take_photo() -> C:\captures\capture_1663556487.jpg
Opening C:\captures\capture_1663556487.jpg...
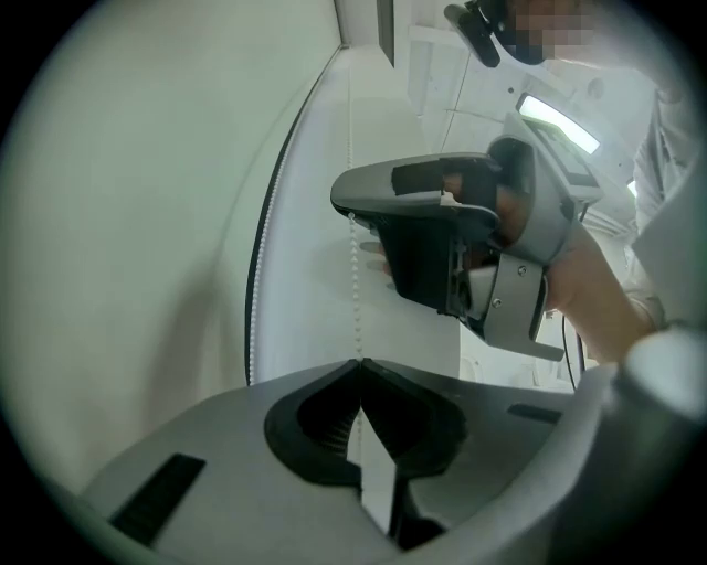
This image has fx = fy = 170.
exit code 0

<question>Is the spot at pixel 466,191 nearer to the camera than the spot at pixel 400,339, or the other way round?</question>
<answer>the spot at pixel 466,191</answer>
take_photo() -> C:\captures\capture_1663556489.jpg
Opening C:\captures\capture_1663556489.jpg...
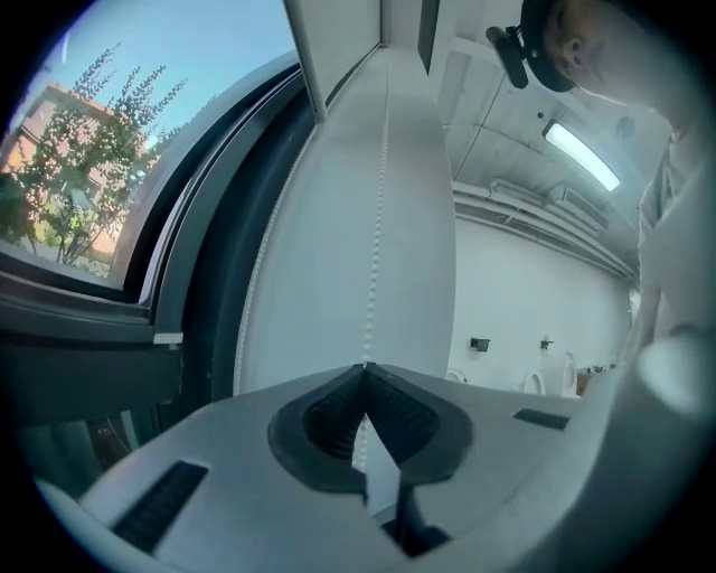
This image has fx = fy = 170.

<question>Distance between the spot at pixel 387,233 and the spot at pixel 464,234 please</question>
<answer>approx. 198.4 cm</answer>
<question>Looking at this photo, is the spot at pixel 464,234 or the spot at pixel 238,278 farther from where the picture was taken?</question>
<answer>the spot at pixel 464,234</answer>
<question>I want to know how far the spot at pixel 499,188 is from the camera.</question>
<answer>approx. 125.7 cm</answer>
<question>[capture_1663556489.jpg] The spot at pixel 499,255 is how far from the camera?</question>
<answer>approx. 163.1 cm</answer>
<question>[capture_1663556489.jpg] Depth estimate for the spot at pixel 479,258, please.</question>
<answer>approx. 163.7 cm</answer>
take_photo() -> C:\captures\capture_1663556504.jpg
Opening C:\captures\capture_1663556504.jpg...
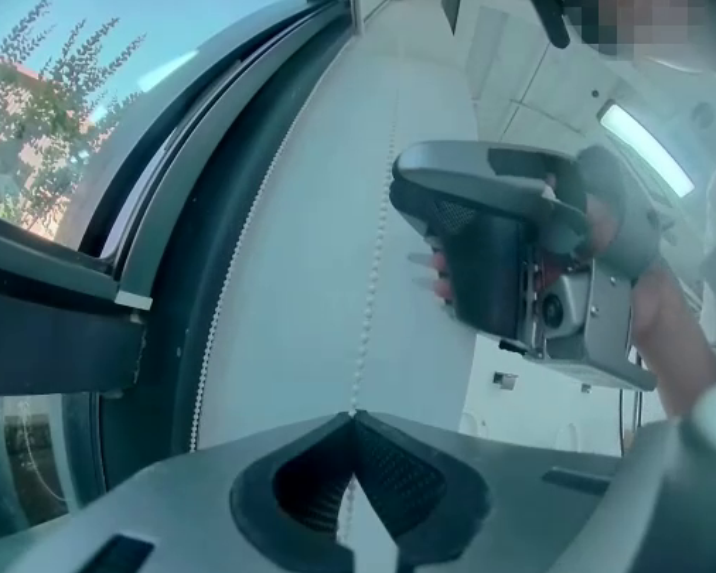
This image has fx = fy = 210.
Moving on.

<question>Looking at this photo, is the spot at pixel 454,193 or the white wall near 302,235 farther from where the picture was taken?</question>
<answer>the white wall near 302,235</answer>
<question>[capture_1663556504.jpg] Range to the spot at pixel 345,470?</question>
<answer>approx. 8.3 cm</answer>
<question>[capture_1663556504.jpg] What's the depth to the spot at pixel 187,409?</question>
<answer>approx. 13.0 cm</answer>
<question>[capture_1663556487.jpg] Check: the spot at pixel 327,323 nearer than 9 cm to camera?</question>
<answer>no</answer>
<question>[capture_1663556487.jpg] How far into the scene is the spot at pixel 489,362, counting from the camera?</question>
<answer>approx. 127.2 cm</answer>
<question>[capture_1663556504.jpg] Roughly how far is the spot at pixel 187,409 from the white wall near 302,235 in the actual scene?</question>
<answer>approx. 18.5 cm</answer>
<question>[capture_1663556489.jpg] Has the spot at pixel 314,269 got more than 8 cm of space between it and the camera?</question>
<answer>yes</answer>
